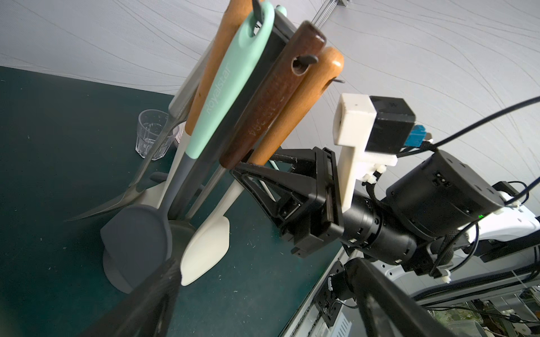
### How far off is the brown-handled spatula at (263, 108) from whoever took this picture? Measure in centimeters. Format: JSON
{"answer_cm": 12.2}

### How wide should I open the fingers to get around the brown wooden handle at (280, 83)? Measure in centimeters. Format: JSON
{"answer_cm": 1.9}

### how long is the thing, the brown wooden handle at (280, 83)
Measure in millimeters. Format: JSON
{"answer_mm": 109}

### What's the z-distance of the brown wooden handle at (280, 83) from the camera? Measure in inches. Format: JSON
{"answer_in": 4.4}

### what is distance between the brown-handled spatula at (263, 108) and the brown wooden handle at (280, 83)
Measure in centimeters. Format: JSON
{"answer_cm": 1.8}

